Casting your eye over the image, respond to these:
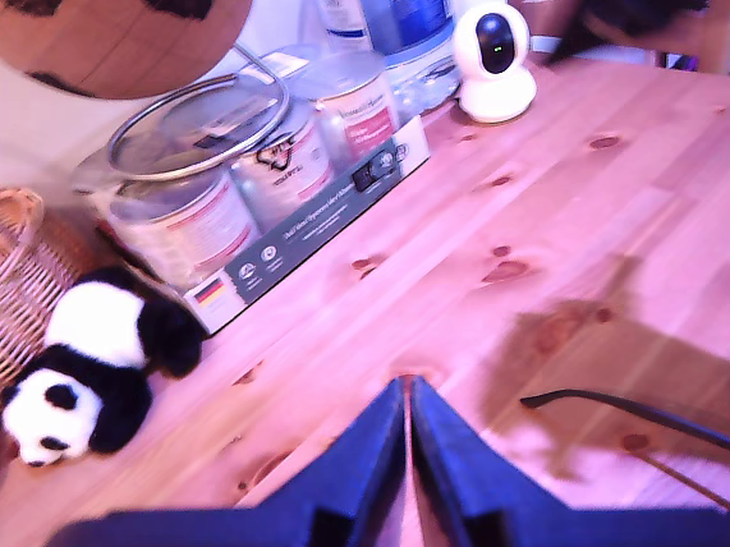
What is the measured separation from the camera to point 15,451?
0.496 metres

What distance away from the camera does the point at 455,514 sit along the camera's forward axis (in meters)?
0.080

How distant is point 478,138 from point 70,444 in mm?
498

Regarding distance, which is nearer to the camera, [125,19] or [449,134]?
[125,19]

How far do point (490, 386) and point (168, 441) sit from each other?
0.250 m

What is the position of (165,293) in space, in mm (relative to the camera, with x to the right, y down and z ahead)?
(-176, 18, 521)

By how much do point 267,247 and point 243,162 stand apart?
0.079 meters

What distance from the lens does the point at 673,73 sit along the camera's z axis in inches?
25.12

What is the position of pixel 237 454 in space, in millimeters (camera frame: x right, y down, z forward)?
(-92, 131, 424)

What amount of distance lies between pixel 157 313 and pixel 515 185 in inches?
13.98

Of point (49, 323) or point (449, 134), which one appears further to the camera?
point (449, 134)

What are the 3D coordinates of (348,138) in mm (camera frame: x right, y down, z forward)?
(-16, -134, 576)

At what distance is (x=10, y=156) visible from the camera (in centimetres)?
62.2

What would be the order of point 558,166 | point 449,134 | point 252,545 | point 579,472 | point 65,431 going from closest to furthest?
point 252,545
point 579,472
point 65,431
point 558,166
point 449,134

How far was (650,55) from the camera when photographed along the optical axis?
0.709 metres

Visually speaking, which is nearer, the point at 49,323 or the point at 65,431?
the point at 65,431

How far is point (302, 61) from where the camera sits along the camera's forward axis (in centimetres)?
64.7

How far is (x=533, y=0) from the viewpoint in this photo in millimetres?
849

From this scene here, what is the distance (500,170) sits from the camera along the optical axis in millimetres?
597

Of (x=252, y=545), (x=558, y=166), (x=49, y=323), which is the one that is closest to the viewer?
(x=252, y=545)

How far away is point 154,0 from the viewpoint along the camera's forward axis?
418 mm

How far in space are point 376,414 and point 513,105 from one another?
2.004 ft

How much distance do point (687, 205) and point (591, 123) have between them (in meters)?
0.172
